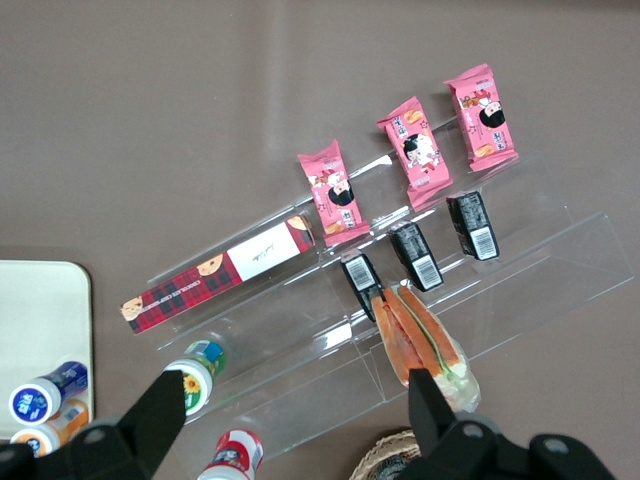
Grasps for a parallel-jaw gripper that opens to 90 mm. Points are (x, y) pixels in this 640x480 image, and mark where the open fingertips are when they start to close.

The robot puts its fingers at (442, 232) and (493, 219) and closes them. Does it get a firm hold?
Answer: Yes

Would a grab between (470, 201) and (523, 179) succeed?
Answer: No

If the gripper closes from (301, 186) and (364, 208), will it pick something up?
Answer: Yes

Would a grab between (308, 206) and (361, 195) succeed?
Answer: No

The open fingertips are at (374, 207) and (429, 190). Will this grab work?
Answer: No

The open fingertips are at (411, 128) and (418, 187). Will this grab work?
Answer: No

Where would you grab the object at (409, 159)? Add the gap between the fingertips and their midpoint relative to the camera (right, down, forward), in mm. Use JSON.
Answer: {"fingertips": [[388, 170], [441, 146]], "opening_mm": 75, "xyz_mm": [117, -106, 496]}

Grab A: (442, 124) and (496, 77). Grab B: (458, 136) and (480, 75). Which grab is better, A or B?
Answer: A

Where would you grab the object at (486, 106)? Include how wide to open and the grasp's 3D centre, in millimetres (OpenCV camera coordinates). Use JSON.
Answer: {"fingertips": [[447, 148], [512, 129]], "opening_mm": 86, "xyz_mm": [200, -131, 494]}

